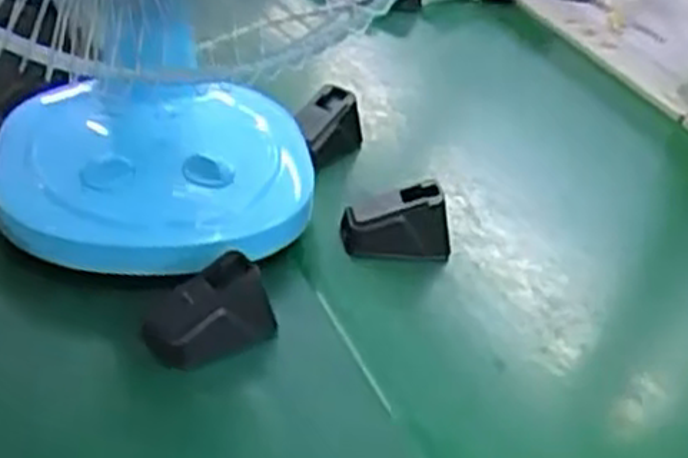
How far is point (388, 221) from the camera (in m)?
0.657
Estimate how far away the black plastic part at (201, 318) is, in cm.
56.7
